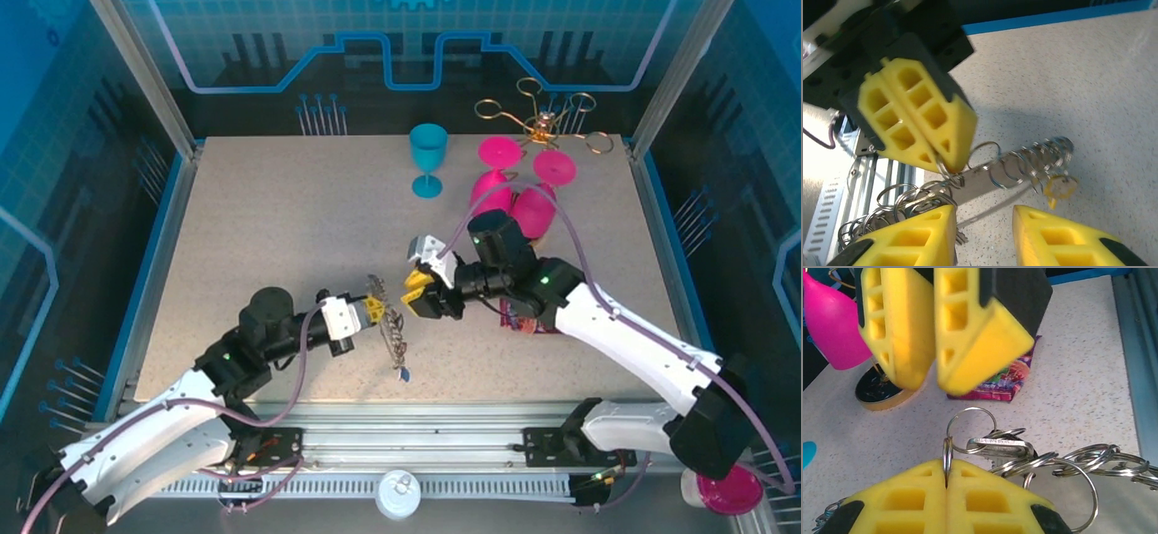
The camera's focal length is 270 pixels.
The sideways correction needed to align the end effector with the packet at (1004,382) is 0.087 meters right.
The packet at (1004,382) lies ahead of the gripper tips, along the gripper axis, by 0.293 meters.
